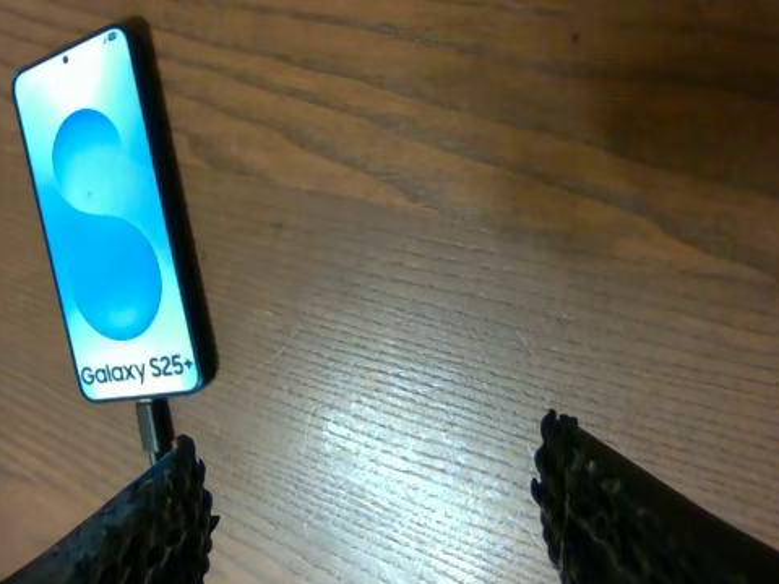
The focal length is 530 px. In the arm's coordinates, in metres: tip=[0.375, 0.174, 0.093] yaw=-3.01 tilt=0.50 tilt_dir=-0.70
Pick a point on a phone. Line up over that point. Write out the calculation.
Phone: at (88, 103)
Where the gripper would land: (454, 370)
Gap right in the picture ≈ -0.152 m
Gap up in the picture ≈ 0.105 m
Picture right, in the arm's axes = (cos(yaw), sin(yaw)) = (cos(-3.01), sin(-3.01)) = (-0.991, -0.131)
Picture up, in the arm's axes = (-sin(yaw), cos(yaw)) = (0.131, -0.991)
Move = gap right × picture right + gap up × picture up = -0.152 × (-0.991, -0.131) + 0.105 × (0.131, -0.991) = (0.164, -0.084) m
Target = tip + move = (0.375, 0.174) + (0.164, -0.084) = (0.539, 0.090) m
Distance to move = √(0.164² + (-0.084)²) = 0.184 m
Lined up before moving (within 0.02 m)? 0.184 ≥ 0.02, so no
